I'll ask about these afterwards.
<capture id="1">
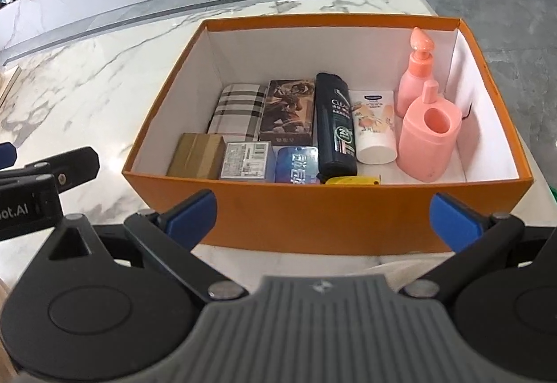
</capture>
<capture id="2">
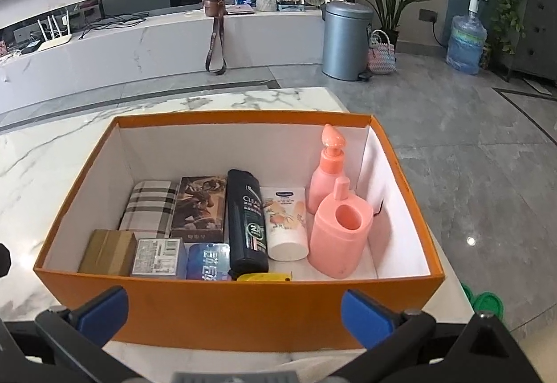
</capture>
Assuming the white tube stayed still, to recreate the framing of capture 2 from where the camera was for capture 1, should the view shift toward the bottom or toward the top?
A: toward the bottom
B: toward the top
B
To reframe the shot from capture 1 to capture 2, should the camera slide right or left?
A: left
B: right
B
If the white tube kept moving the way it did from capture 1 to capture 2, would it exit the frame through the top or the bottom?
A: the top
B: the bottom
B
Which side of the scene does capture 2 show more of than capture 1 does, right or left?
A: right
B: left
A
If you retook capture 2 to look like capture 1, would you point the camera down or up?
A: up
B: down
B
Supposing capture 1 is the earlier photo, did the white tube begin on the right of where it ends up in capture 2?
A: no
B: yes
B
